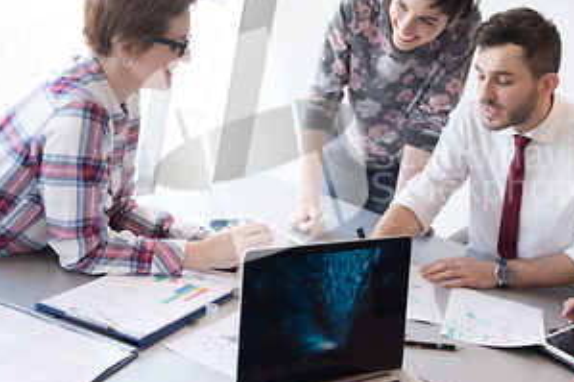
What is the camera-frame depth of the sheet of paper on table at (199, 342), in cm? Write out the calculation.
Edge pixels: (165, 345), (238, 345)
Actual size parallel to the image plane ≈ 12.5 cm
Size in pixels = 238 - 165 = 73 px
Focal length ≈ 760 px
Distance = focal length * actual size / size in pixels = 760 * 12.5 / 73 = 130.1 cm
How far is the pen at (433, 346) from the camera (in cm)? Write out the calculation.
Edge pixels: (404, 343), (456, 347)
Actual size parallel to the image plane ≈ 10.0 cm
Size in pixels = sqrt((456 - 404)^2 + (347 - 343)^2) = 52 px
Distance = focal length * actual size / size in pixels = 760 * 10.0 / 52 = 146.2 cm
